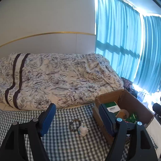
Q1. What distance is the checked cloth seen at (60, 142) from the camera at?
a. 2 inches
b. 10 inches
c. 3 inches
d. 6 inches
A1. b. 10 inches

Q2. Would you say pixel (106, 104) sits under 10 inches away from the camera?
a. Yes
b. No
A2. b. No

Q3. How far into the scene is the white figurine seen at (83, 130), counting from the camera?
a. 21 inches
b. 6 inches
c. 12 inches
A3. c. 12 inches

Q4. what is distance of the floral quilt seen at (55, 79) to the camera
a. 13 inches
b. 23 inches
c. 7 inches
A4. b. 23 inches

